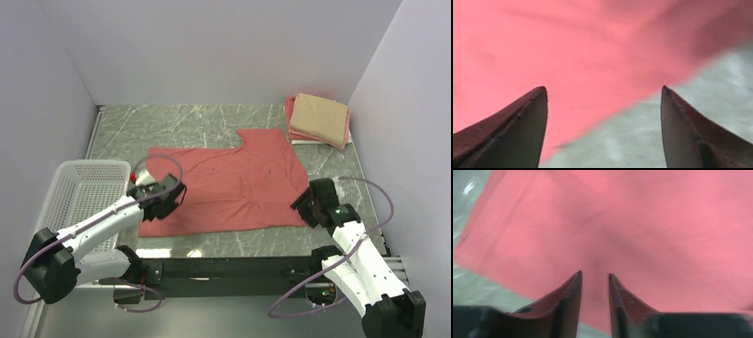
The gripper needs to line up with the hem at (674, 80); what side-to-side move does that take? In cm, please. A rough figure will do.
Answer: 4 cm to the right
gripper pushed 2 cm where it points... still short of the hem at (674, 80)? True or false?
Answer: true
